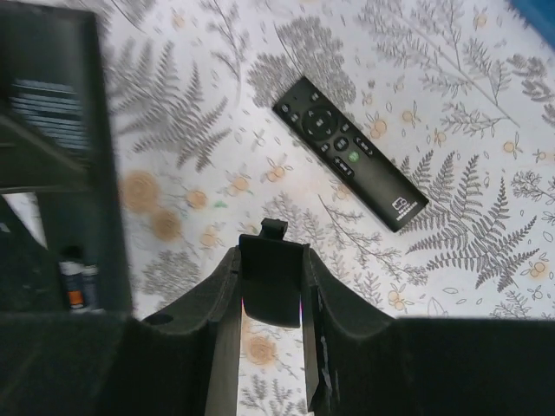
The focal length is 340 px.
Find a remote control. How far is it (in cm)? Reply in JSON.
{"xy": [303, 107], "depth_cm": 28.5}
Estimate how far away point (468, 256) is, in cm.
29.3
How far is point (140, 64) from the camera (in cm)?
31.0
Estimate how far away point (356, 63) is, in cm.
29.1
